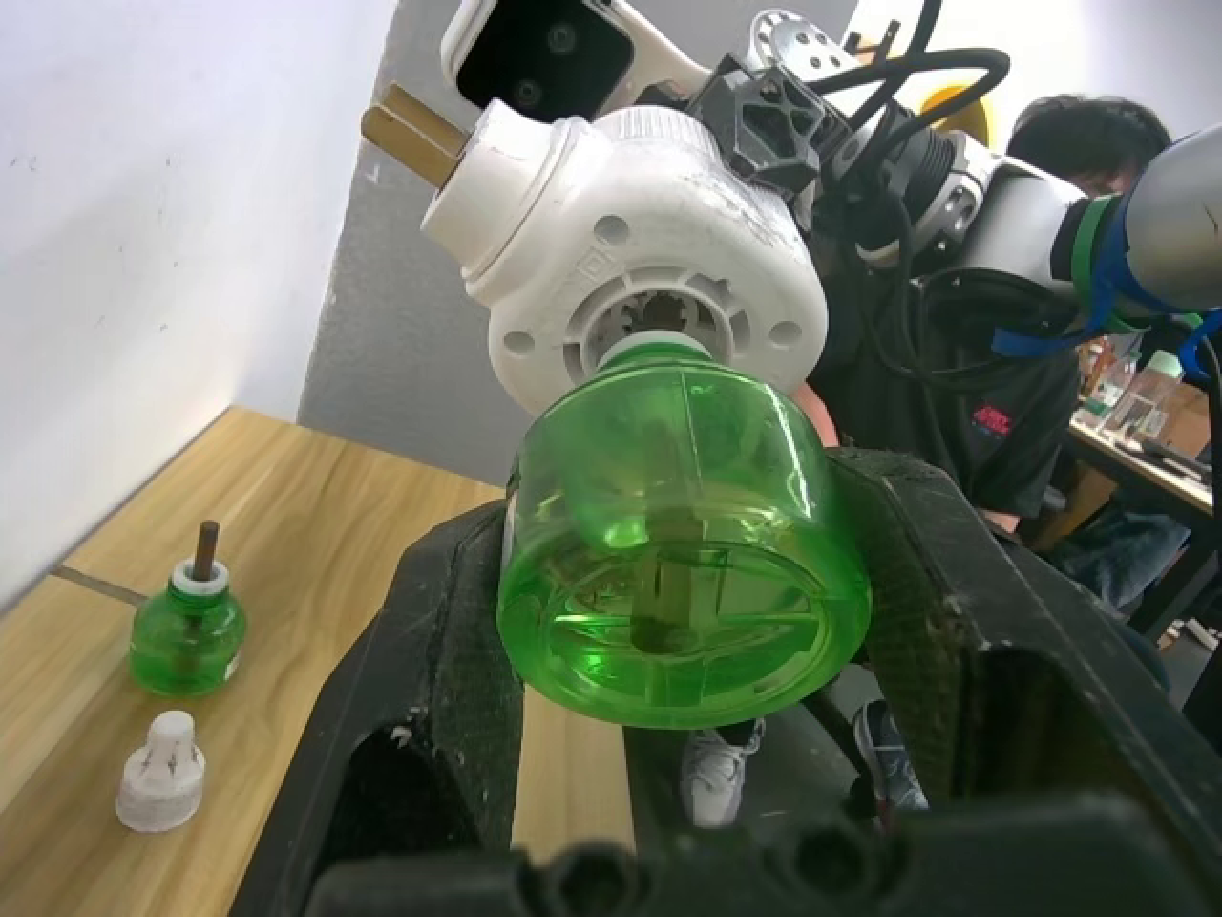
The white cap is approximately 28 millimeters in width.
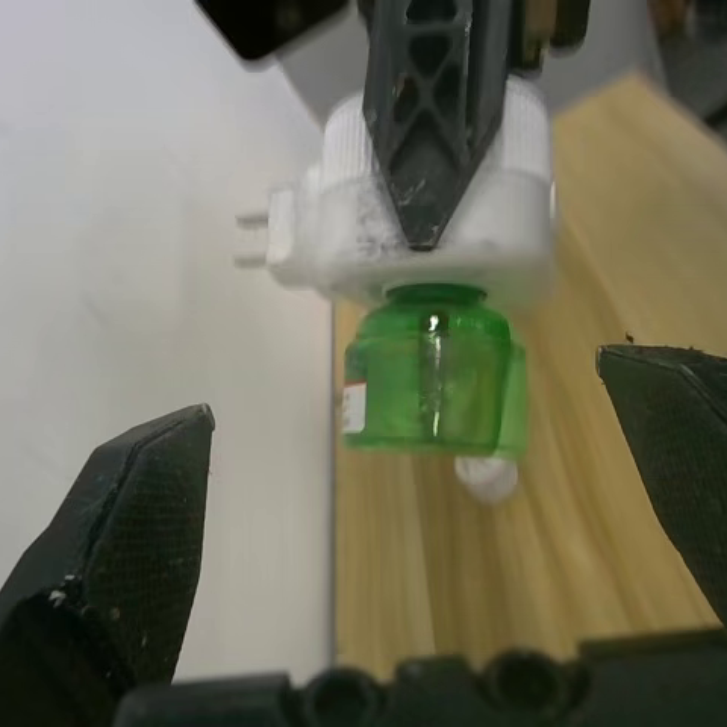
The green bottle is approximately 33 millimeters in width.
